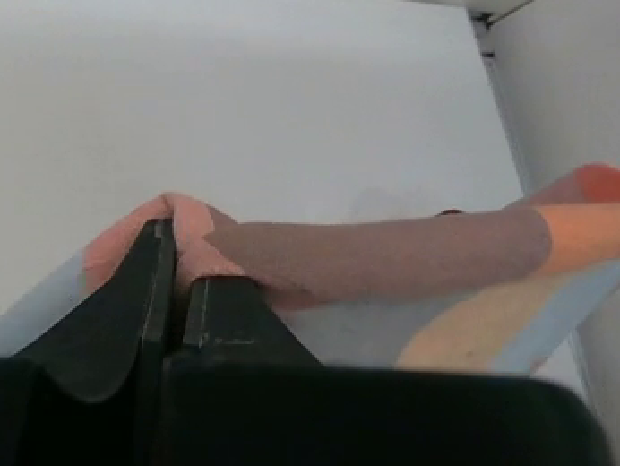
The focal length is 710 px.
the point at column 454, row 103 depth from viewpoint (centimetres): 95.3
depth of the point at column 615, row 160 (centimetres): 95.1
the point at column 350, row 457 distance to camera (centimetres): 3.2
